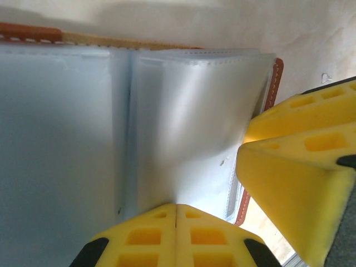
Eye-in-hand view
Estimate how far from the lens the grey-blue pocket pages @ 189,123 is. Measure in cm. 7.7cm.
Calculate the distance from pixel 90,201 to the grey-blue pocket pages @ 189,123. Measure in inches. 1.8in.
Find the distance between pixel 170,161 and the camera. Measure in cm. 8.0cm.
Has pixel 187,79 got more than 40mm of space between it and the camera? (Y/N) Y.
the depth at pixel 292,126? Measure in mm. 94mm.
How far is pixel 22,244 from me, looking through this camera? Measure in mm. 71mm.
